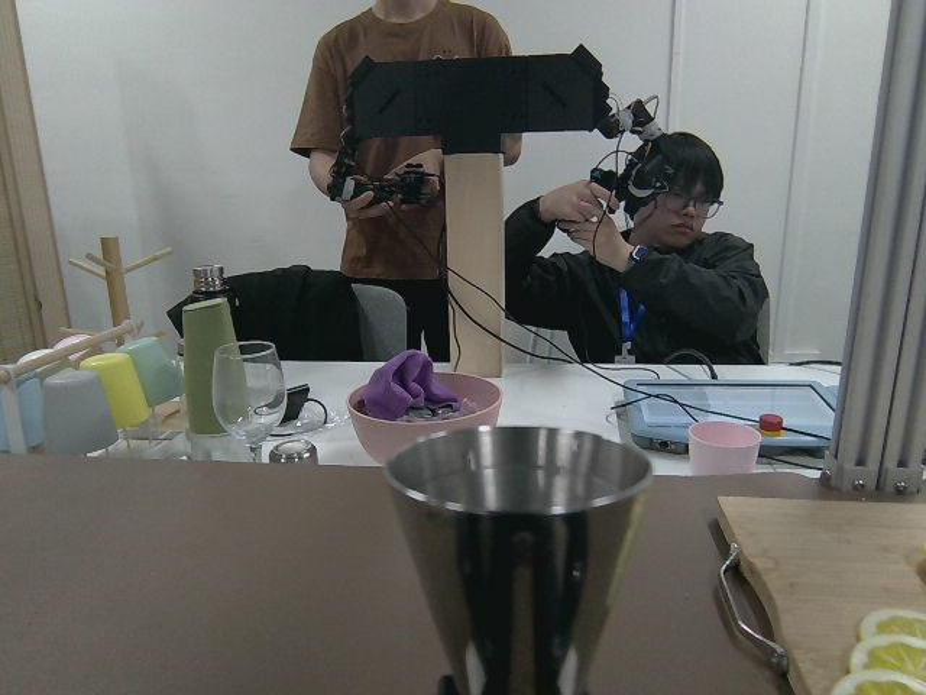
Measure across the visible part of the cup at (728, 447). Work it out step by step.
Physical size ≈ 7.0 cm
Endpoints: (689, 447), (758, 447)
Size in pixels = 758 − 689 = 69 px
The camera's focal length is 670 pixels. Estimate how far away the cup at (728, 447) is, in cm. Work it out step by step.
Depth = focal length × physical size / size in pixels = 670 × 7.0 / 69 = 68.0 cm
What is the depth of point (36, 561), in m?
0.495
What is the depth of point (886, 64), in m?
0.481
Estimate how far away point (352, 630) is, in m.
0.412
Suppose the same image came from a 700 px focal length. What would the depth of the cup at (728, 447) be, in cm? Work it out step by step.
Depth = focal length × physical size / size in pixels = 700 × 7.0 / 69 = 71.0 cm
